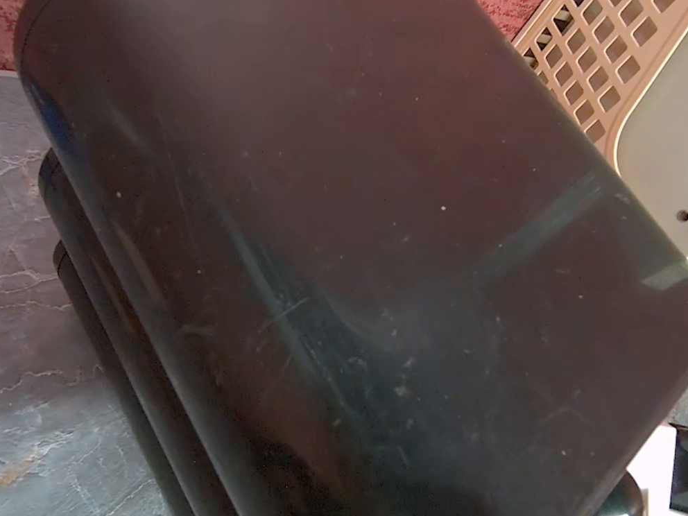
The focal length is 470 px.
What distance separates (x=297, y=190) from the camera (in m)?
0.13

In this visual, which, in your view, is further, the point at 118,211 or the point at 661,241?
the point at 661,241

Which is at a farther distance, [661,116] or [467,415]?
[661,116]

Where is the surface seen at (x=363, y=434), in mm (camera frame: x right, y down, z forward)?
(4, 36, 99)

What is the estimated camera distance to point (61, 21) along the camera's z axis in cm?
13.5

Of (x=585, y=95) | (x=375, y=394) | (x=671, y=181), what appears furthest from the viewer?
(x=585, y=95)

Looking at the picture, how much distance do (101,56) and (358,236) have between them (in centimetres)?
8.6

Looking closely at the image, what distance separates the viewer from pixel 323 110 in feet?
0.48

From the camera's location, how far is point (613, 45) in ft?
1.34

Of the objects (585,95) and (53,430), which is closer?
(53,430)

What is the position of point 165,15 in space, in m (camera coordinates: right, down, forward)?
(-0.052, -0.065, 0.137)

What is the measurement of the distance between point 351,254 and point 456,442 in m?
0.05

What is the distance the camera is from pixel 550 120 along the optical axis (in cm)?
19.7

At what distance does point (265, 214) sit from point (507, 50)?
0.14m

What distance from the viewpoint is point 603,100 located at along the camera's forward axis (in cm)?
41.6

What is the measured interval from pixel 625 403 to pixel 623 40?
0.36 m

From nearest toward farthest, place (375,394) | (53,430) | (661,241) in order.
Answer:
1. (375,394)
2. (661,241)
3. (53,430)

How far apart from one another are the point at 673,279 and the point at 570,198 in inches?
1.84

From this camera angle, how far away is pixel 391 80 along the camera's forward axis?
0.17 meters

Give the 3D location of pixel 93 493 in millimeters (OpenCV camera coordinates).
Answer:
(-129, 113, 219)

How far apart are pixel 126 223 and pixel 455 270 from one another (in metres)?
0.09

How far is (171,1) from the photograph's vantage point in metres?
0.14

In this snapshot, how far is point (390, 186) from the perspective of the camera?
142mm
